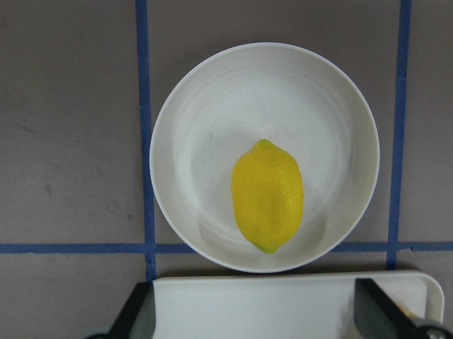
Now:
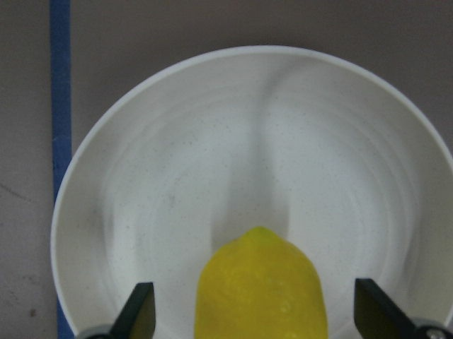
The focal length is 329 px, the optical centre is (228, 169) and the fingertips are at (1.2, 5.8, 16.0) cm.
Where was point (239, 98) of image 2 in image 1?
[245, 73]
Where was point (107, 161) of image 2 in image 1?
[175, 115]
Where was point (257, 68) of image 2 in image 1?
[254, 56]
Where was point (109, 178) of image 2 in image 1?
[175, 125]
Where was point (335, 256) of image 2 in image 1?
[308, 162]
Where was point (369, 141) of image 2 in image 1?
[319, 92]
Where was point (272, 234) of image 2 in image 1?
[269, 144]
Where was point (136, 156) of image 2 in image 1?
[189, 112]
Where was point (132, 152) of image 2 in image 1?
[187, 110]
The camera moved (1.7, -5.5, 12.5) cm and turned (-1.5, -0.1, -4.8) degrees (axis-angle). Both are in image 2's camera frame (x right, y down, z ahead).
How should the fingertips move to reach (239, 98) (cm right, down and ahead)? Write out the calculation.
Same point in image 1: (245, 73)
Lens distortion: small
Without the rotation = (245, 73) rotated by (1.5, 0.1, 4.8) degrees = (254, 65)
Parallax in y = 65 - 98 = -33 px
Pixels from centre = 65 - 169 = -104 px
Depth = (focal length * move down - pixels from centre * move ahead) / parallax = (329 * (-5.5) - (-104) * 12.5) / (-33) = (-1809.5 - (-1300)) / (-33) = -509.5 / (-33) = 15.4 cm
Right of the camera = (x - centre x) * depth / focal length = (239 - 228) * 15.4 / 329 = 0.5 cm
Down from the camera = (y - centre y) * depth / focal length = (98 - 169) * 15.4 / 329 = -3.3 cm
Offset = (right, down, depth) - fingertips = (0.5, -3.3, 15.4) - (1.2, 5.8, 16.0) = (-0.7, -9.1, -0.6) cm
Is that point where the fingertips would close? no
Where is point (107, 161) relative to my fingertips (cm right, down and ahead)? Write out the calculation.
Same point in image 1: (175, 115)
Lens distortion: small
Without the rotation = (175, 115) rotated by (1.5, 0.1, 4.8) degrees = (180, 102)
Parallax in x = 180 - 107 = 73 px
Pixels from centre = 180 - 228 = -48 px
Depth = (focal length * move right - pixels from centre * move ahead) / parallax = (329 * 1.7 - (-48) * 12.5) / 73 = (559.3 - (-600)) / 73 = 1159.3 / 73 = 15.9 cm
Right of the camera = (x - centre x) * depth / focal length = (107 - 228) * 15.9 / 329 = -5.8 cm
Down from the camera = (y - centre y) * depth / focal length = (161 - 169) * 15.9 / 329 = -0.4 cm
Offset = (right, down, depth) - fingertips = (-5.8, -0.4, 15.9) - (1.2, 5.8, 16.0) = (-7.0, -6.2, -0.1) cm
Is that point where the fingertips would close? no
